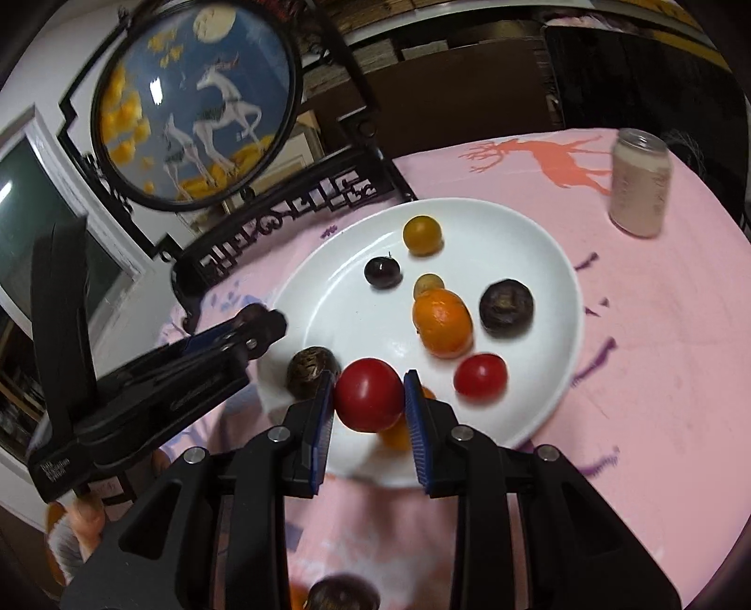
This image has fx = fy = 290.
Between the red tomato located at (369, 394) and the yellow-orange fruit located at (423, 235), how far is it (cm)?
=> 17.5 centimeters
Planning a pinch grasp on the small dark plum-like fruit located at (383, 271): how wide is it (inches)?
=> 1.2 inches
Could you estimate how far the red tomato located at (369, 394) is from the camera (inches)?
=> 4.3 inches
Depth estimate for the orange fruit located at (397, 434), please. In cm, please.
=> 15.1 centimeters
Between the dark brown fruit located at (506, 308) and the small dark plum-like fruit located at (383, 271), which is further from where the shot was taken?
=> the small dark plum-like fruit
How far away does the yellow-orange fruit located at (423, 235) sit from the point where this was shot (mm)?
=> 248 millimeters
